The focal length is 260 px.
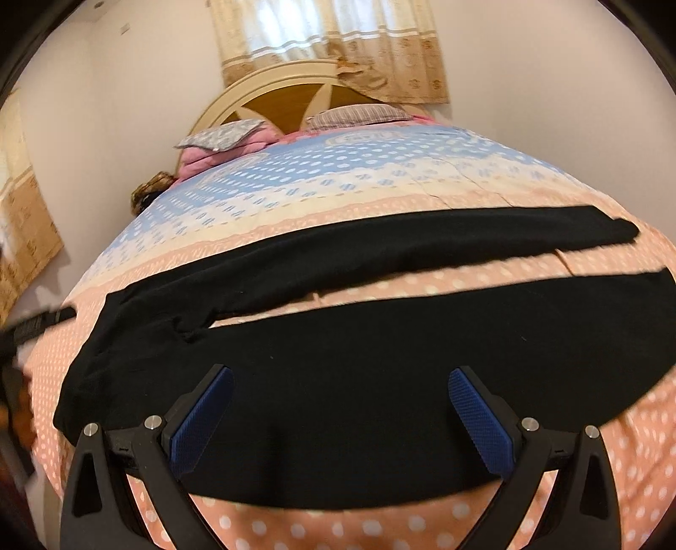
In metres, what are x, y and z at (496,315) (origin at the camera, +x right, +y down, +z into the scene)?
(0.110, 0.018, 0.160)

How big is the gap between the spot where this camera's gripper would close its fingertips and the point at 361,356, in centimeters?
3.5

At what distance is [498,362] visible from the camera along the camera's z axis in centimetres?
13.4

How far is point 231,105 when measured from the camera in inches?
50.96

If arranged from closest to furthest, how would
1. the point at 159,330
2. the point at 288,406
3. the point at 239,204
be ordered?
the point at 288,406 < the point at 159,330 < the point at 239,204

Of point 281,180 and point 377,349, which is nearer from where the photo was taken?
point 377,349

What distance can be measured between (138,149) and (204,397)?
2.213 m

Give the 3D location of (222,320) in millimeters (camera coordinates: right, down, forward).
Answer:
(-108, 28, 220)

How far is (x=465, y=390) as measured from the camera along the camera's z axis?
92 mm

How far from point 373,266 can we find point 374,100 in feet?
5.497

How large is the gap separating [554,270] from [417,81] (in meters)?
1.763

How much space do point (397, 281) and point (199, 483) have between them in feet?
0.679

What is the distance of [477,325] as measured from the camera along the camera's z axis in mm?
159

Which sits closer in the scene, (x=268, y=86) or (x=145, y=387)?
(x=145, y=387)

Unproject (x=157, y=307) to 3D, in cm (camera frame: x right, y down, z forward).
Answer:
(-20.1, 1.9, 23.5)

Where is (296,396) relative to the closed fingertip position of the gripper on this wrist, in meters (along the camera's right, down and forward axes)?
(-0.028, 0.028, 0.018)

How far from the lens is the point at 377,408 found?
0.132 m

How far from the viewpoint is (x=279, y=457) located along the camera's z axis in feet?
0.387

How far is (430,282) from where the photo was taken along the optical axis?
0.202 metres

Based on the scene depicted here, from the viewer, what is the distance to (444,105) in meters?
1.377

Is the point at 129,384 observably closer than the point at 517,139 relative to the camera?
Yes

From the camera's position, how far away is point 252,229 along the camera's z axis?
38.4 centimetres

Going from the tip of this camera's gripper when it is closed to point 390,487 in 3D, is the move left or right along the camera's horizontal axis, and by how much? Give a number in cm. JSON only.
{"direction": "right", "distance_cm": 2.2}

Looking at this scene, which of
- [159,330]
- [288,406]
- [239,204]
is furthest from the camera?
[239,204]

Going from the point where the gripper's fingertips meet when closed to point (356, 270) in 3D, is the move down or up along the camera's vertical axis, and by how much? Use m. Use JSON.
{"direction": "up", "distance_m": 0.053}

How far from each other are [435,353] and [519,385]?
58 millimetres

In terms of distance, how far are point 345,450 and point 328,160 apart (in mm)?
725
